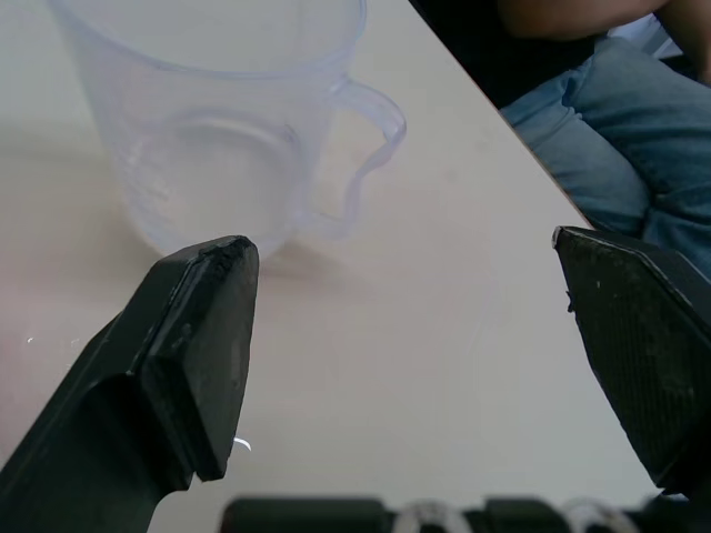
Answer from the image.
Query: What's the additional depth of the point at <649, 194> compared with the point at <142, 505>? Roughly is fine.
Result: 635 millimetres
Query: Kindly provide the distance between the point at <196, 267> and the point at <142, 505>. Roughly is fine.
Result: 36 millimetres
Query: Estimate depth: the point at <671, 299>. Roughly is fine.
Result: 63 millimetres
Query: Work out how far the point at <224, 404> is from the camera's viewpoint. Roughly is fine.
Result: 72 millimetres
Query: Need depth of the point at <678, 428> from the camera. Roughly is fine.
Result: 63 millimetres
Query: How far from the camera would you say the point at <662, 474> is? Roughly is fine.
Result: 65 millimetres
